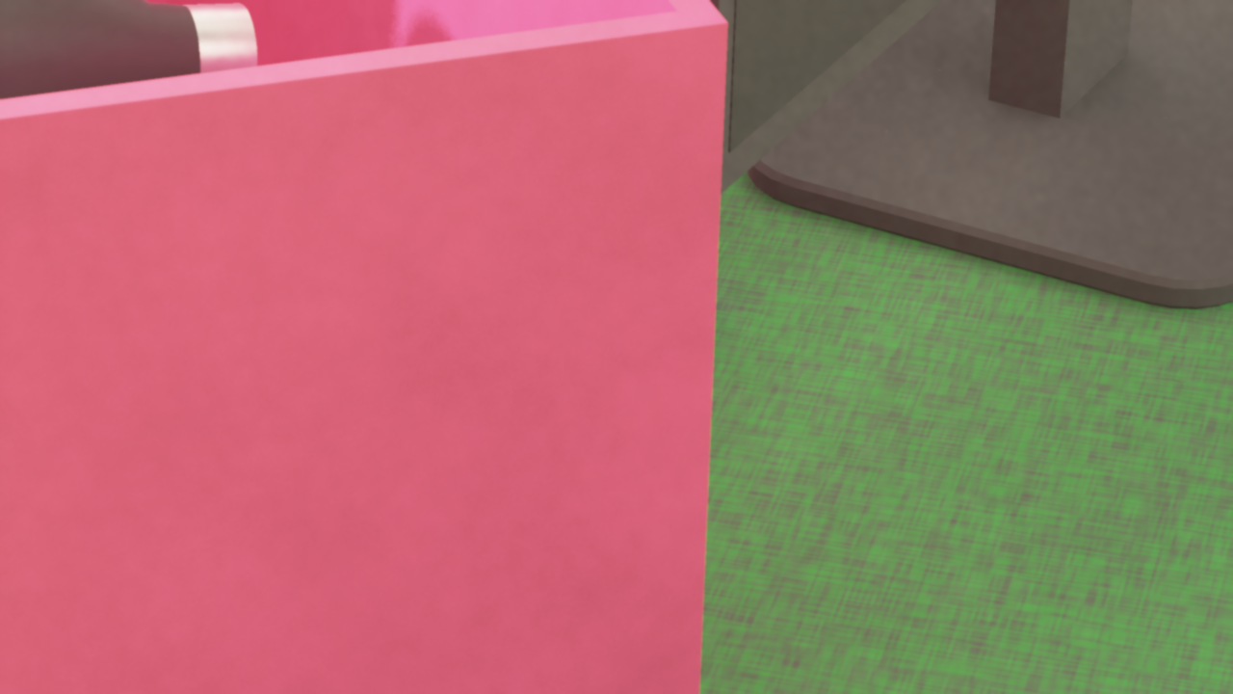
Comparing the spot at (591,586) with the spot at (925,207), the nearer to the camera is the spot at (591,586).
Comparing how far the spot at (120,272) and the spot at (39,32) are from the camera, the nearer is the spot at (120,272).
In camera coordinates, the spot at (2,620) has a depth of 107.8 centimeters.
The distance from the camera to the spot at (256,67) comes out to 104.0 centimeters.
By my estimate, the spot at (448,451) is 109.7 centimeters from the camera.
